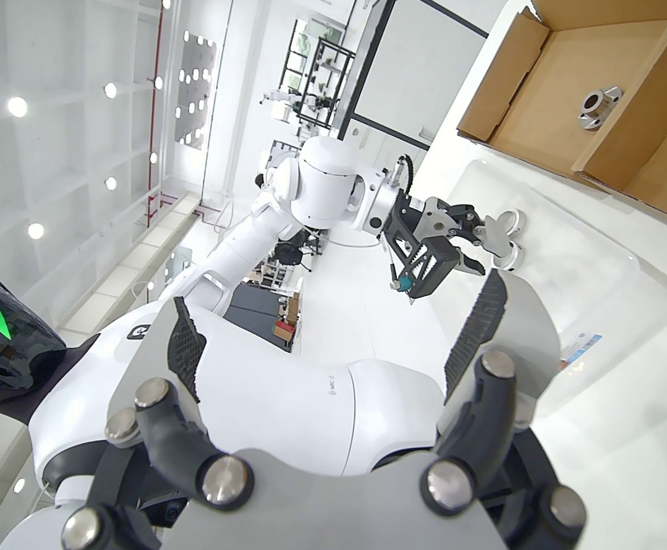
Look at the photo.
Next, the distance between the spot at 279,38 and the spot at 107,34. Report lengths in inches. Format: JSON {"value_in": 113.4}
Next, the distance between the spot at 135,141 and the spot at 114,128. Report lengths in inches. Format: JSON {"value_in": 25.8}
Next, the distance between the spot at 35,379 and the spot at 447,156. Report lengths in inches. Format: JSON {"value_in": 34.7}
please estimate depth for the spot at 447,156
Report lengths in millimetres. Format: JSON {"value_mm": 708}
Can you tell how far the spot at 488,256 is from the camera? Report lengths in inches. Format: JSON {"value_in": 19.1}
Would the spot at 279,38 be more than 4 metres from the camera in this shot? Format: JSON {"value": true}
